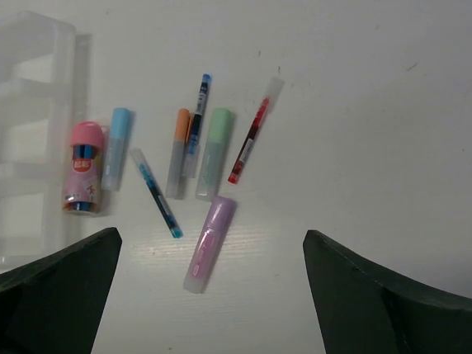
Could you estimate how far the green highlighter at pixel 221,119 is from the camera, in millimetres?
The depth is 410 mm.

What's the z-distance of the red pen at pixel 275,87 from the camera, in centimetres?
Roughly 40.1 cm from the viewpoint.

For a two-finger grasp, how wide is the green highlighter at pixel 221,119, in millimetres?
Something like 26 mm.

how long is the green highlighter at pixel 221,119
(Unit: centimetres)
Somewhere around 11.9 cm.

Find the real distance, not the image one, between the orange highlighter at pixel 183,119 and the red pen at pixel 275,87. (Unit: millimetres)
About 122 mm.

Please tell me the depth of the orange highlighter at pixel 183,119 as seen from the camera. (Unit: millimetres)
Estimated at 417 mm.

